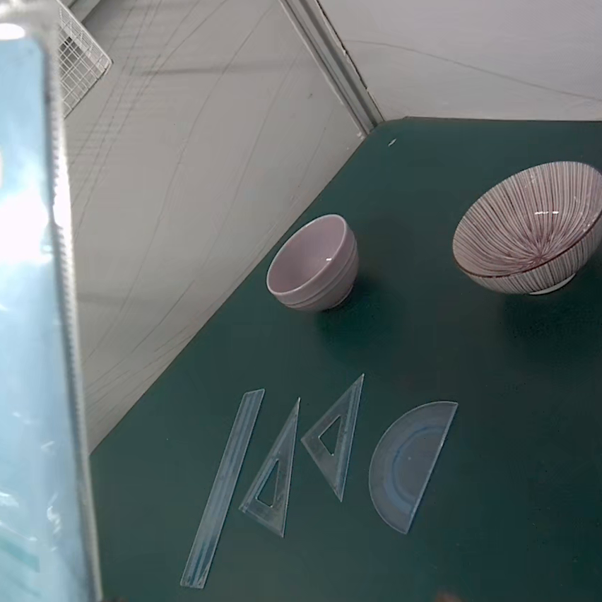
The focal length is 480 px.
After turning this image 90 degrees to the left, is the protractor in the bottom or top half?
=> Top
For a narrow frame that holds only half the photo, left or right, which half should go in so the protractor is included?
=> Right
